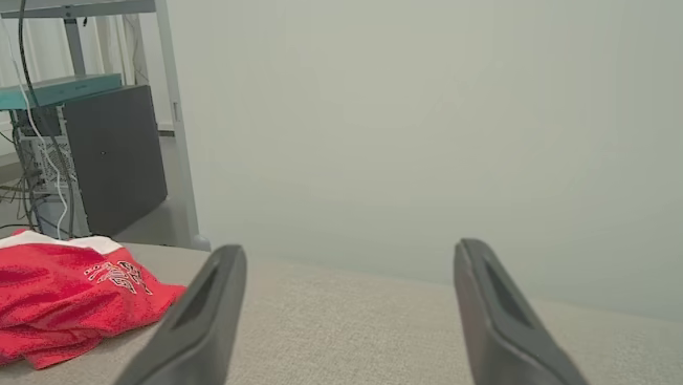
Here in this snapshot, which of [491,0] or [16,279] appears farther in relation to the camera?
[491,0]

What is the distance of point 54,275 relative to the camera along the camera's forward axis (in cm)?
40.2

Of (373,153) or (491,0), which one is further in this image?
(373,153)

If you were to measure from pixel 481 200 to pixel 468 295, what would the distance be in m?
0.691

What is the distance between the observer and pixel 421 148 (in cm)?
77.3

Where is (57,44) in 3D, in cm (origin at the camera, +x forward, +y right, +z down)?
(271.2, -148.5, -76.9)

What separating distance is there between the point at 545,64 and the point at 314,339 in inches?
18.98

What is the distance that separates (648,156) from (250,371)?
567 millimetres

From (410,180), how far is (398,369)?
45.8 centimetres

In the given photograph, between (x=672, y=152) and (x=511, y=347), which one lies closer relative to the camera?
(x=511, y=347)

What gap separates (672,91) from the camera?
24.61 inches

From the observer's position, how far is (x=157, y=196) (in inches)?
78.12

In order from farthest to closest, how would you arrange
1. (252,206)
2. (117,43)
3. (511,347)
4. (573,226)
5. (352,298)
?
(117,43)
(252,206)
(573,226)
(352,298)
(511,347)

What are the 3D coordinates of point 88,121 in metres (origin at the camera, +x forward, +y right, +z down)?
(1.535, -0.750, -0.209)

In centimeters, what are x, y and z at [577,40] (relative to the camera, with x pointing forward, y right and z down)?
(65.1, 29.6, -19.0)

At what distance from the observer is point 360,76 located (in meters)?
0.779

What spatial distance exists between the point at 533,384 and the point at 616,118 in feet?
2.230

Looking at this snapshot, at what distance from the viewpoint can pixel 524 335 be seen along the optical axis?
79 mm

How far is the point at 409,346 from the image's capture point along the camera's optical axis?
395 millimetres

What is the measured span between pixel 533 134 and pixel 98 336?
0.576 m

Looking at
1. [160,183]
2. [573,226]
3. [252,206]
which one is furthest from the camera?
[160,183]

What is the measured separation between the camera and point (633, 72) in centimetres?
63.6

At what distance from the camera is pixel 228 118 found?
0.896 meters
